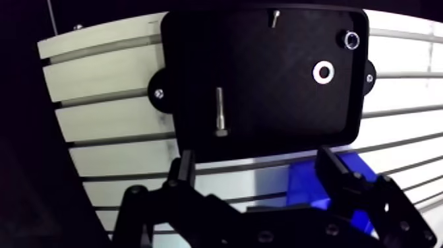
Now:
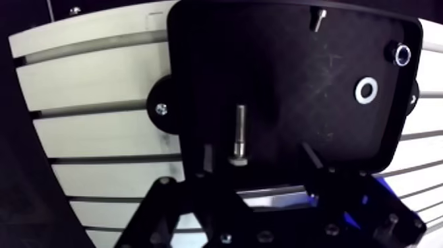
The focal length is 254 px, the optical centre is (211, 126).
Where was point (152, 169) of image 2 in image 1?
[152, 147]
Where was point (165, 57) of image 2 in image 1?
[160, 55]
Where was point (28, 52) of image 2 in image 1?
[52, 54]
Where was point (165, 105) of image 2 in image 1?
[161, 90]
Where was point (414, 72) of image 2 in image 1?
[365, 54]
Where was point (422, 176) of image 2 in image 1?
[398, 153]
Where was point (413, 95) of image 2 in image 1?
[369, 75]
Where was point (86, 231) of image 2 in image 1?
[96, 212]
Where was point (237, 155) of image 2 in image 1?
[219, 128]
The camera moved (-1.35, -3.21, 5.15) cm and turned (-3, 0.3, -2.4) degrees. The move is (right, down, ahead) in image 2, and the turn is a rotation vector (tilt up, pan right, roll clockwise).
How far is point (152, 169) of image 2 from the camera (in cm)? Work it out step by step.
Match in image 1: (152, 147)
Lens distortion: small
Without the rotation = (152, 147) rotated by (3, -0.3, 2.4) degrees = (150, 131)
Disparity in y = 131 - 169 = -38 px
Pixels from centre = 131 - 126 = 5 px
Depth = (focal length * move down - pixels from centre * move ahead) / disparity = (254 * (-3.21) - 5 * 5.15) / (-38) = (-815.34 - 25.75) / (-38) = -841.09 / (-38) = 22.1 cm
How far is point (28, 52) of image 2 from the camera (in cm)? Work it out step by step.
Match in image 1: (52, 54)
Lens distortion: too large to triangulate
Depth by eye ≈ 15.7 cm
